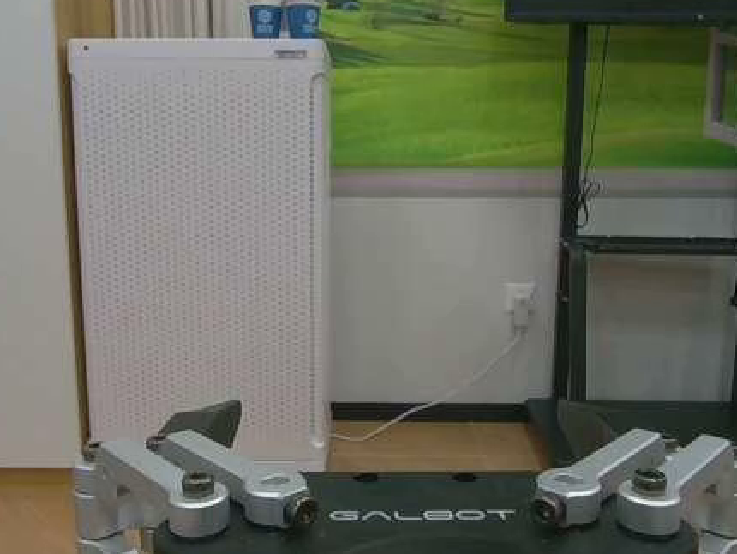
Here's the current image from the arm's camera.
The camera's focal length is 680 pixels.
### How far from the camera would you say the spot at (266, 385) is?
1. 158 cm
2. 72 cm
1.

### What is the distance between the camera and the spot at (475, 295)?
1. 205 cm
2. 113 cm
1.

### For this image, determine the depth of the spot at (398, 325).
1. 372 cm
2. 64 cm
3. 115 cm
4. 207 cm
4.

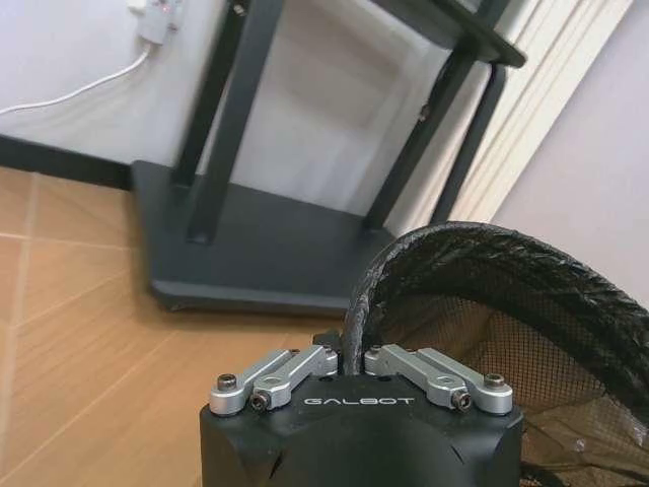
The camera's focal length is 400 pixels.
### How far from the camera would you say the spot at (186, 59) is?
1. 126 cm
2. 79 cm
2.

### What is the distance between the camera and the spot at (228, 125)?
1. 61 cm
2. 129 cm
1.

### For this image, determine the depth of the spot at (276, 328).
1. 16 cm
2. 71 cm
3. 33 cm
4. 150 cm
2.

